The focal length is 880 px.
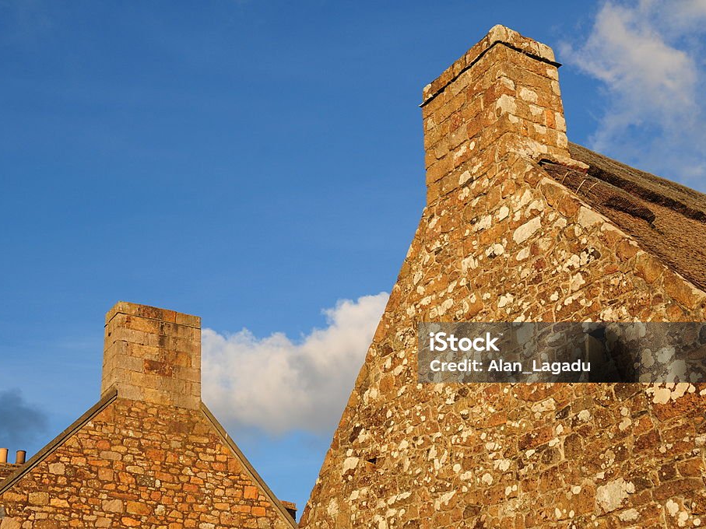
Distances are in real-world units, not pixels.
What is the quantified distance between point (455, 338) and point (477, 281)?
500mm

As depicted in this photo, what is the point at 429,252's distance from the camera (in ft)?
25.7

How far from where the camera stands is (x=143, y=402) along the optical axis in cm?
1141

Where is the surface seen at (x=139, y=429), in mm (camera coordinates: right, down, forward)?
(-2734, 2110, 11203)

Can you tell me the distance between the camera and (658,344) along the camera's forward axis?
5.34 m

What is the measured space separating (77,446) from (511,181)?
6538 mm

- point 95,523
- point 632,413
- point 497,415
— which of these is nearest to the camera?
point 632,413

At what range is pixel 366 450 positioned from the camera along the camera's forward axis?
7639 mm

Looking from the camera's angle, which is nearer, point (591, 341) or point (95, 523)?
point (591, 341)

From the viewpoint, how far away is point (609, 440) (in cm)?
552

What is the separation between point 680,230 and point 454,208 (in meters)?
1.87

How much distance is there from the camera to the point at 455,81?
8.17m

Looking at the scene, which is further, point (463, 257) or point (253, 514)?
point (253, 514)

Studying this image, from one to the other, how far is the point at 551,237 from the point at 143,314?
22.7ft

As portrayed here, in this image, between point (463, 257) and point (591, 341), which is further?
point (463, 257)

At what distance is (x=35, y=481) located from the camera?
10243 mm

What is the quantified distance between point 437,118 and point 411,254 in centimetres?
134

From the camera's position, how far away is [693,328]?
5.15 meters

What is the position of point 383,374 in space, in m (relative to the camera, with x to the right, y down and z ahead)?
(0.27, 0.98, 7.78)

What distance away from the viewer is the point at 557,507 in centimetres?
576

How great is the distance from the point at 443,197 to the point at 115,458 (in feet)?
18.6

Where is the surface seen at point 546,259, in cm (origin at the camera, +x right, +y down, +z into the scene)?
(142, -4, 645)

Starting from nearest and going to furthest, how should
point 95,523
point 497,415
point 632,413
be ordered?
1. point 632,413
2. point 497,415
3. point 95,523
